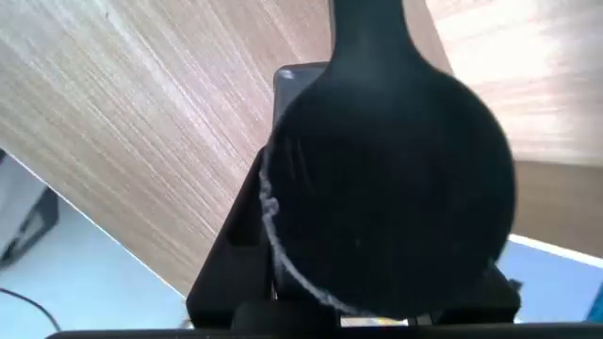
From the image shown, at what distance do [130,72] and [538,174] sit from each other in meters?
0.537

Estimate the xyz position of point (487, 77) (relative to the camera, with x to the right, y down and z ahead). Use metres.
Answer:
(0.270, -0.132, 0.445)

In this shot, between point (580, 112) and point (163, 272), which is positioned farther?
point (580, 112)

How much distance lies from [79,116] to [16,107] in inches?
1.55

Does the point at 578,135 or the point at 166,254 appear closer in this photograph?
the point at 166,254

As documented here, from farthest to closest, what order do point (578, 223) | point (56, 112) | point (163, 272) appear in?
point (578, 223) → point (163, 272) → point (56, 112)

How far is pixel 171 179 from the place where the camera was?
29.2cm

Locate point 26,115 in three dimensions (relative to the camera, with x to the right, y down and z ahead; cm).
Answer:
(-21.2, -4.1, 23.5)

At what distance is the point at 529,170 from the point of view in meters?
0.459

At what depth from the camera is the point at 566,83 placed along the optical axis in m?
0.377

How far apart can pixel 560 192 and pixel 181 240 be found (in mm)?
485

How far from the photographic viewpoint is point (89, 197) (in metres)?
0.261

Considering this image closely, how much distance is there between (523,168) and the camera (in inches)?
18.47

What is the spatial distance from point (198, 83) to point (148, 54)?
0.157ft

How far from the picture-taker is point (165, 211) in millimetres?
291

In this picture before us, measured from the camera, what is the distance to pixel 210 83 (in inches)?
11.75

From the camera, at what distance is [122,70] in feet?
0.860

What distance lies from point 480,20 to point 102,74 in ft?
1.437

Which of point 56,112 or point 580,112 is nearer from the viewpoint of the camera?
point 56,112

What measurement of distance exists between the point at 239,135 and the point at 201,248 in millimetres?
122

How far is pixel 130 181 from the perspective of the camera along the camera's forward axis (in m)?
0.275

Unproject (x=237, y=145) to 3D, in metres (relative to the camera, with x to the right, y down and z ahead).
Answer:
(-0.066, -0.024, 0.319)

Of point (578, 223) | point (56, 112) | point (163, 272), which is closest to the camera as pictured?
point (56, 112)
